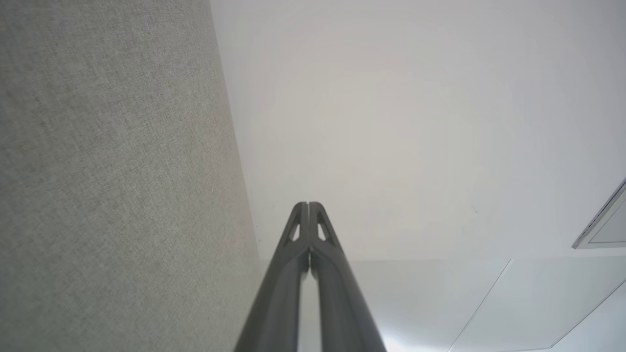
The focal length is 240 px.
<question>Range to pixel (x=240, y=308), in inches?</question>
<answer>16.8 inches</answer>
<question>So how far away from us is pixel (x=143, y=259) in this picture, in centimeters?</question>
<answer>18.8 centimeters</answer>
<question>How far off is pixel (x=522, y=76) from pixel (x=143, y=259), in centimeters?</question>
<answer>63.7 centimeters</answer>
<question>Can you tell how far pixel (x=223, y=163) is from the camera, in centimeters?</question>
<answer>35.3 centimeters</answer>
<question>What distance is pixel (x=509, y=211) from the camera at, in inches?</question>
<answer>23.8 inches</answer>
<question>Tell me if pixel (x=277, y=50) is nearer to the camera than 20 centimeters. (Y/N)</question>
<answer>N</answer>
